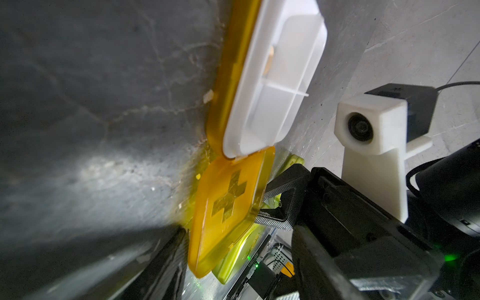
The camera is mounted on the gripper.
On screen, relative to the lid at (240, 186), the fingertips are lower.
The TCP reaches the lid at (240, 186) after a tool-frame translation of 1mm to the right, 22mm up and 16mm forward.
